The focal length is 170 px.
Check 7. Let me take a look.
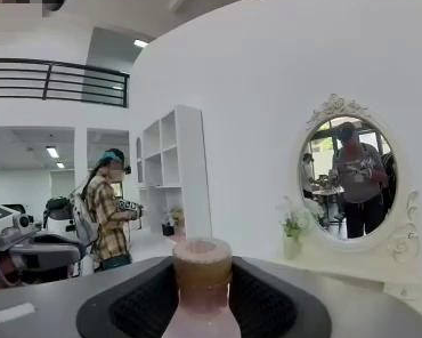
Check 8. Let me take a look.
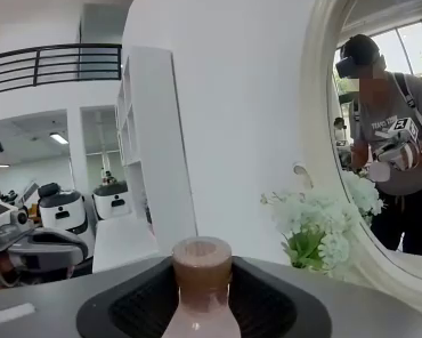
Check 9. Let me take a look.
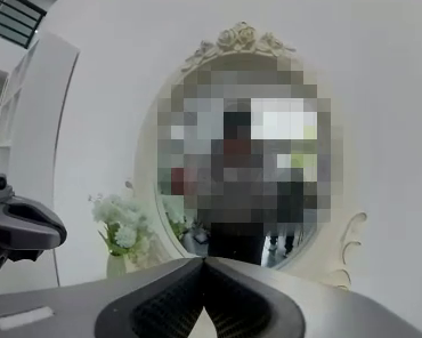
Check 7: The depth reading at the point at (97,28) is 2.80 m.
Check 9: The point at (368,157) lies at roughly 0.33 m from the camera.
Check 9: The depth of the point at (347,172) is 0.34 m.
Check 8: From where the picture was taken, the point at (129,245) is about 1.03 m away.
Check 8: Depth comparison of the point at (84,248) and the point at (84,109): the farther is the point at (84,109).
